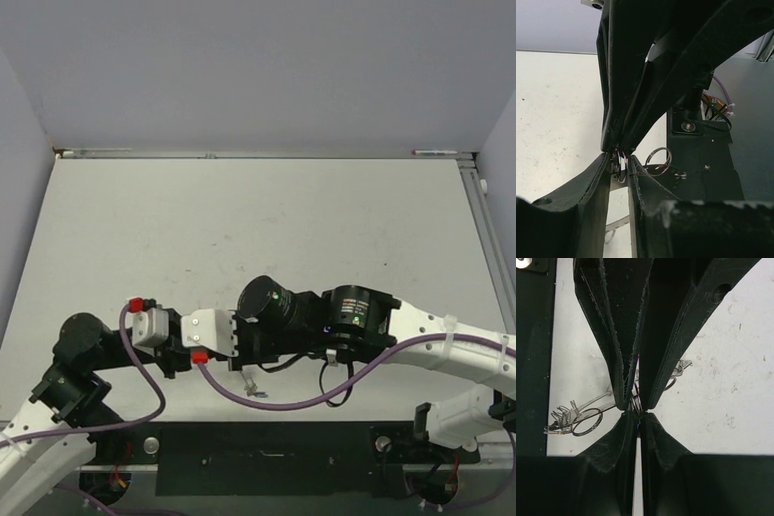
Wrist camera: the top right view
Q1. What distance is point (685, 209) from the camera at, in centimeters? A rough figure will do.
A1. Approximately 3 centimeters

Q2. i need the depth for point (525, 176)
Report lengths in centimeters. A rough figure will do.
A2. Approximately 42 centimeters

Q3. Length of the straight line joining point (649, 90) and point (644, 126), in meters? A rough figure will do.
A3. Approximately 0.02 meters

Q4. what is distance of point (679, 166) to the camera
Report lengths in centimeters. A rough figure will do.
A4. Approximately 45 centimeters

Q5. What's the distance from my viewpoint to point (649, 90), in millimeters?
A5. Approximately 121 millimeters

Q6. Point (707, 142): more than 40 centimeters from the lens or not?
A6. Yes

